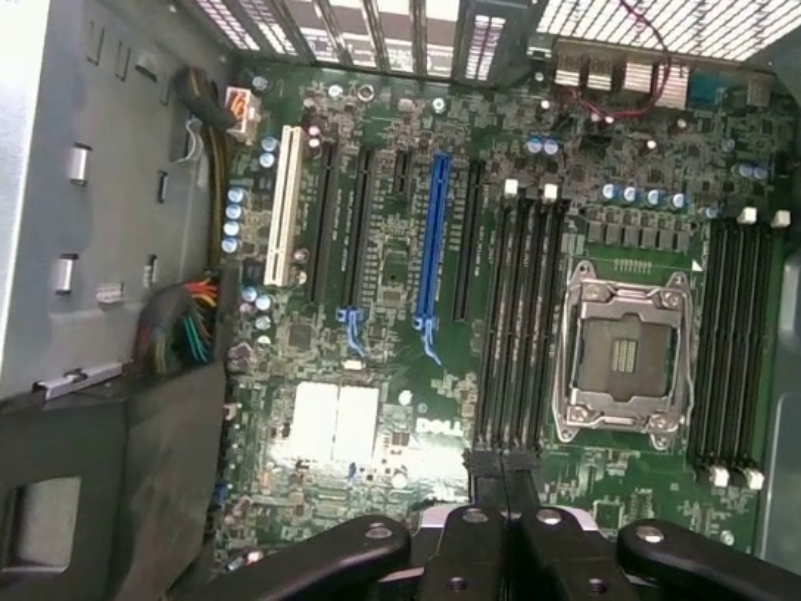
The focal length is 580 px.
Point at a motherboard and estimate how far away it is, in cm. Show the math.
Pixel: (476, 265)
Edge pixels: (241, 316), (774, 334)
Size in pixels = √((774 - 241)² + (334 - 316)²) = 533 px
Actual size ≈ 30.5 cm
Depth = focal length · actual size / size in pixels = 580 · 30.5 / 533 = 33.2 cm
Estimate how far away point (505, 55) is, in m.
0.280
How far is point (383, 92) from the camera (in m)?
0.327
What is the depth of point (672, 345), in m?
0.333
